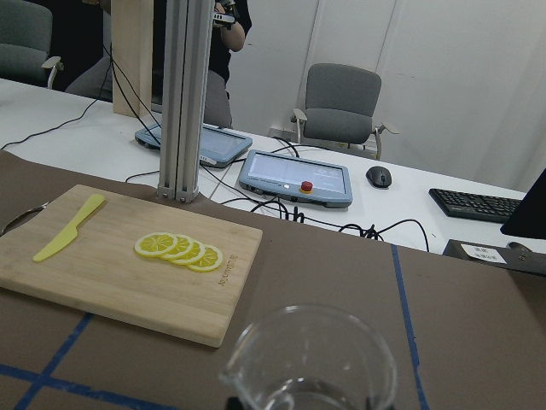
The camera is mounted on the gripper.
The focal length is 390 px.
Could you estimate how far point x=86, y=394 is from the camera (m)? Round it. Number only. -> 0.38
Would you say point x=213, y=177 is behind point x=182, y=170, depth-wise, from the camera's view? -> yes
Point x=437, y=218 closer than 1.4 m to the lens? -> yes
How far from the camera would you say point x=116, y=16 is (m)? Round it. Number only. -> 1.19
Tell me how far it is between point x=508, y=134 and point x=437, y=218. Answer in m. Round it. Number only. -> 1.72
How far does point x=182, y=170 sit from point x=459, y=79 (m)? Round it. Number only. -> 2.21
